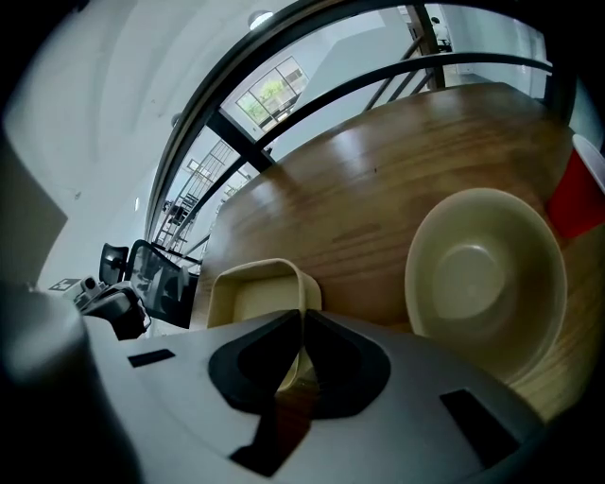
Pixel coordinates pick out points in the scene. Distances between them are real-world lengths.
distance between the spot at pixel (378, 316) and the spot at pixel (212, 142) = 6.826 metres.
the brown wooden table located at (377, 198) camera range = 0.127 metres.
